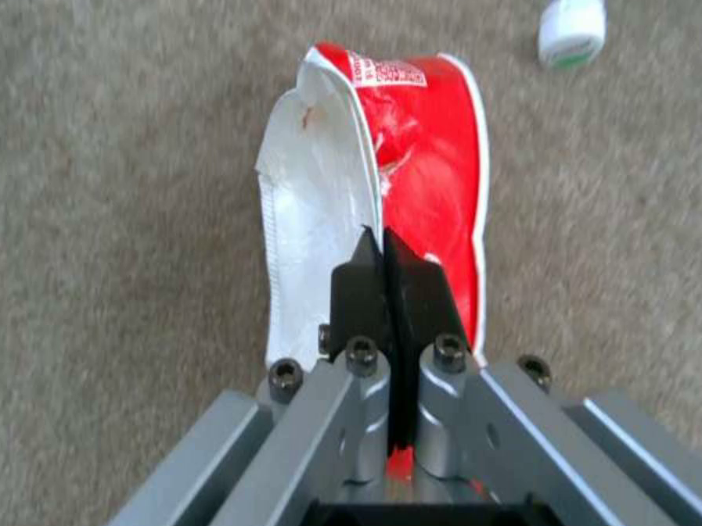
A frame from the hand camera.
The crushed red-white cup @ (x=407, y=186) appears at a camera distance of 160mm.
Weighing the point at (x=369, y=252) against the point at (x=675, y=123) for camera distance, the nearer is the point at (x=369, y=252).
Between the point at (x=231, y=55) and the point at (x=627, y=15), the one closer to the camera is the point at (x=231, y=55).
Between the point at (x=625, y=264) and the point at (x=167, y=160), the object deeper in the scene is the point at (x=625, y=264).
